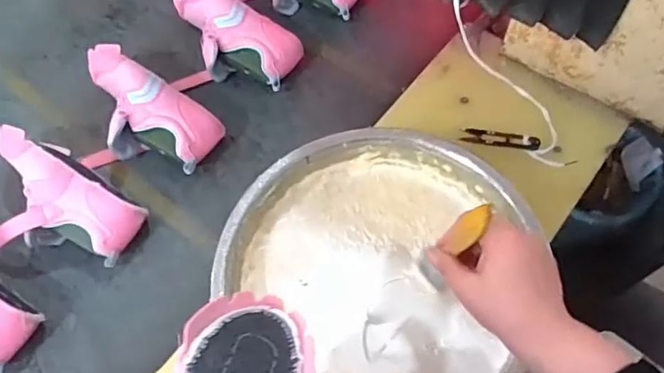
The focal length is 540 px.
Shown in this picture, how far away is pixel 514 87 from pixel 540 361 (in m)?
0.464

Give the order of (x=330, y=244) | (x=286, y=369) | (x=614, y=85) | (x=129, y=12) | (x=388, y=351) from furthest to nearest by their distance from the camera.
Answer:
(x=129, y=12) > (x=614, y=85) > (x=330, y=244) > (x=388, y=351) > (x=286, y=369)

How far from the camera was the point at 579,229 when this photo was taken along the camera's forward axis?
45.03 inches

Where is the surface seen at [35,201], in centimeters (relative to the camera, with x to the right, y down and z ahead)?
(-37.9, 2.0, 70.4)

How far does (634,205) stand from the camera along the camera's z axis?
121.1 cm

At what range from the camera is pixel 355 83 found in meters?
0.823

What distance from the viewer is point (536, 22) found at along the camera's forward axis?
0.697 m

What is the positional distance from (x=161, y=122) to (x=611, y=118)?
0.610 m

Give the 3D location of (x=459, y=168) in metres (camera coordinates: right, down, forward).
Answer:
(0.146, -0.021, 0.611)

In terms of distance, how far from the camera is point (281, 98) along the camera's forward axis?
0.821m

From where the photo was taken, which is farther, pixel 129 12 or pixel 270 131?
pixel 129 12

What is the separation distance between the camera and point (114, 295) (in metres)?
0.702

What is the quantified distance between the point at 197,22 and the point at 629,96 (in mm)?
642

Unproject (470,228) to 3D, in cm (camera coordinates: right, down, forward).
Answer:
(11.1, 3.3, 42.8)

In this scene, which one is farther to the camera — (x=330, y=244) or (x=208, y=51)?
(x=208, y=51)

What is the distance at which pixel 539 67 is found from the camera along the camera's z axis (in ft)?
2.487

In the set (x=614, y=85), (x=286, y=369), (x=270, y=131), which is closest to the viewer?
(x=286, y=369)

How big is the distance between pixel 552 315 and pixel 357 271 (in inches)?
9.84

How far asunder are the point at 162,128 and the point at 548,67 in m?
0.541

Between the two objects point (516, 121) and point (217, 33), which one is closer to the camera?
point (516, 121)

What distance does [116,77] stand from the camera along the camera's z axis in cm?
77.9

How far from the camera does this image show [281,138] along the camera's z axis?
0.793 metres

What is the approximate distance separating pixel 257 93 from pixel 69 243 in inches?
13.26
